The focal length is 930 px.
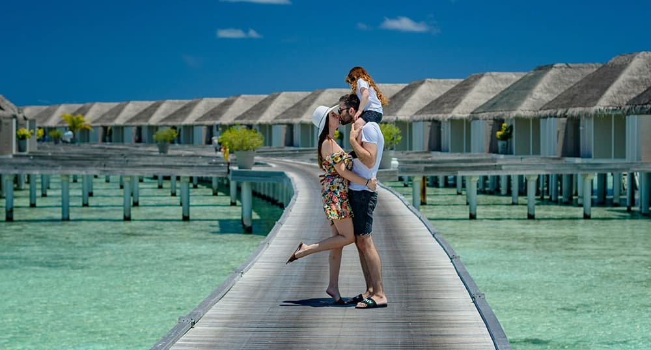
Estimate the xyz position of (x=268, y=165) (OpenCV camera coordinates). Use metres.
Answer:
(-1.95, -0.32, 31.98)

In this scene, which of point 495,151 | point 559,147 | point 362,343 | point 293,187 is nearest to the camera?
point 362,343

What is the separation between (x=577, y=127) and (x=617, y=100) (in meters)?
2.82

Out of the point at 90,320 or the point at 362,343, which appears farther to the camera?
the point at 90,320

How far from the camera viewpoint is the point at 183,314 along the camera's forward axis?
47.0 feet

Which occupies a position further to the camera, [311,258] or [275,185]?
[275,185]

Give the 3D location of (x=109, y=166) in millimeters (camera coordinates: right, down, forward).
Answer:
(-6610, -268, 28469)

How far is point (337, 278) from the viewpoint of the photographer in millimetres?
8422

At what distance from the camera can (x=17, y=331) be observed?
13188 mm

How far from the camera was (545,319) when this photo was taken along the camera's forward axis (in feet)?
44.9

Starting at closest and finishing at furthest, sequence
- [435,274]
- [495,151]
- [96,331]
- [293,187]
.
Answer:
1. [435,274]
2. [96,331]
3. [293,187]
4. [495,151]

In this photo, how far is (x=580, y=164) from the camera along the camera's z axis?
2670 cm

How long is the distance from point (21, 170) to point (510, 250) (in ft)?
46.1

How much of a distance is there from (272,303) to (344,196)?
1.23 metres

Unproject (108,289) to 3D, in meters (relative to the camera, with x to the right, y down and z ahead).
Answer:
(-3.89, 2.05, 16.70)

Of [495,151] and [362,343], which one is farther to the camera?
[495,151]

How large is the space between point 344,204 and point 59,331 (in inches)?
262

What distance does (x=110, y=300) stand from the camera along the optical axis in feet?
50.9

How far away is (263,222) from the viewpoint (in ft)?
94.1

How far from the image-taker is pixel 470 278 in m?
9.24

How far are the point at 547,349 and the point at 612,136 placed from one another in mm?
20335

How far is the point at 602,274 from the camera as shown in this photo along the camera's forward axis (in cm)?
1794

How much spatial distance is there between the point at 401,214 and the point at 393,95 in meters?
40.9
